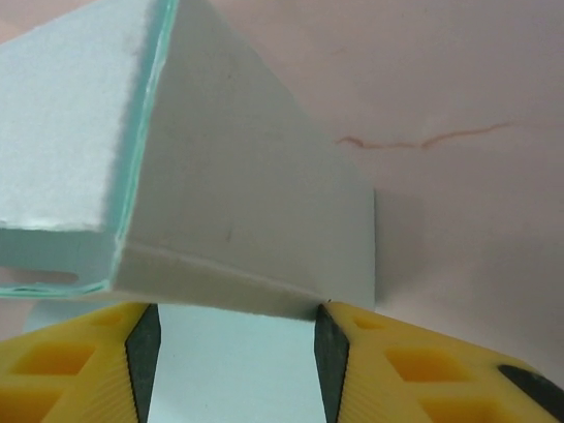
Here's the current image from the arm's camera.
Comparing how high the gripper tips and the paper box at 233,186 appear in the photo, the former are lower.
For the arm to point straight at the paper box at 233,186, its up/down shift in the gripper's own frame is 40 millimeters up.
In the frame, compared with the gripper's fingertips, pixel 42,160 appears higher.
